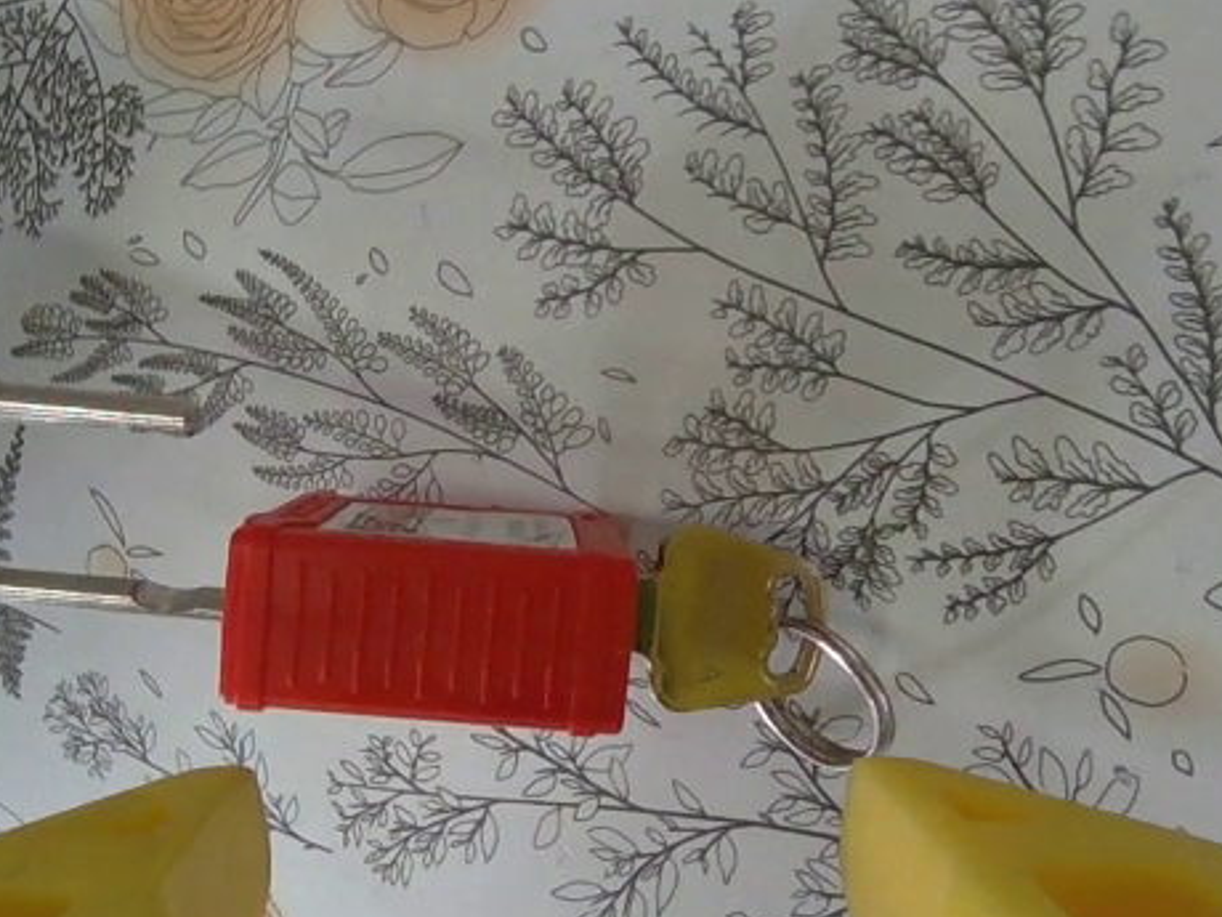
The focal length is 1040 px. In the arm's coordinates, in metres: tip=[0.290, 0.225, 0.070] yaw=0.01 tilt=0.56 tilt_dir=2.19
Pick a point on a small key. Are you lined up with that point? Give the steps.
Small key: pixel (721, 617)
Going straight down, the gripper lands at: (620, 740)
Gap right in the image ~ 0.008 m
Gap up in the image ~ 0.010 m
Image right, in the arm's axes = (cos(yaw), sin(yaw)) = (cos(0.01), sin(0.01)) = (1.000, 0.010)
Image up, in the arm's axes = (-sin(yaw), cos(yaw)) = (-0.010, 1.000)
Move = gap right * image right + gap up * image up = 0.008 * (1.000, 0.010) + 0.010 * (-0.010, 1.000) = (0.008, 0.010) m
Target = tip + move = (0.290, 0.225) + (0.008, 0.010) = (0.298, 0.235) m
Distance to move = sqrt(0.008**2 + 0.010**2) = 0.013 m
Lined up (within 0.02 m)? 0.013 < 0.02, so yes
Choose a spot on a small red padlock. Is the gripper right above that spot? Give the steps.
Small red padlock: pixel (429, 625)
Going straight down, the gripper lands at: (620, 740)
Gap right in the image ~ -0.020 m
Gap up in the image ~ 0.013 m
Image right, in the arm's axes = (cos(yaw), sin(yaw)) = (cos(0.01), sin(0.01)) = (1.000, 0.010)
Image up, in the arm's axes = (-sin(yaw), cos(yaw)) = (-0.010, 1.000)
Move = gap right * image right + gap up * image up = -0.020 * (1.000, 0.010) + 0.013 * (-0.010, 1.000) = (-0.020, 0.013) m
Target = tip + move = (0.290, 0.225) + (-0.020, 0.013) = (0.270, 0.238) m
Distance to move = sqrt((-0.020)**2 + 0.013**2) = 0.024 m
Lined up (within 0.02 m)? 0.024 >= 0.02, so no
